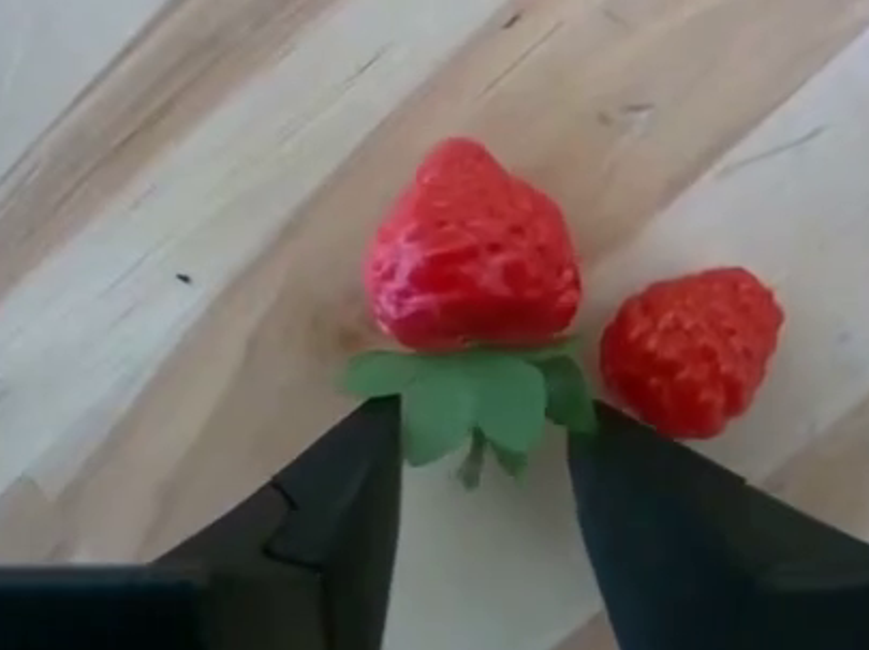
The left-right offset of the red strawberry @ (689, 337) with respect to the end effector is 1.1 in right.
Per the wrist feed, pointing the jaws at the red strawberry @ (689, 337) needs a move up.
